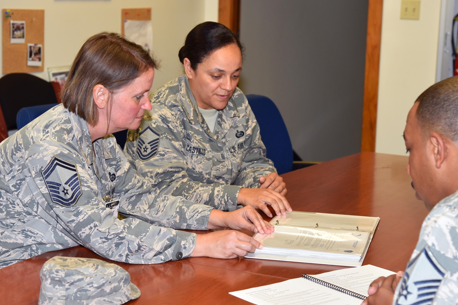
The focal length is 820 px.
From where the camera stands, is the open binder with documents or the woman in camouflage uniform at <206, 131> closer?
Answer:
The open binder with documents.
From where the camera stands, is point <215, 150> or the camouflage patrol cap on table closer?
Answer:
The camouflage patrol cap on table.
From where the camera stands, is point <128, 204> or point <50, 30> closer?
Answer:
Point <128, 204>.
What is the distance between the camera and point <90, 212>? A rough figure will do.
Answer:
2.3 m.
What's the spatial distance between point <90, 212> and the woman in camouflage uniform at <206, 131>? A rough figure will do.
Answer:
1.0 m.
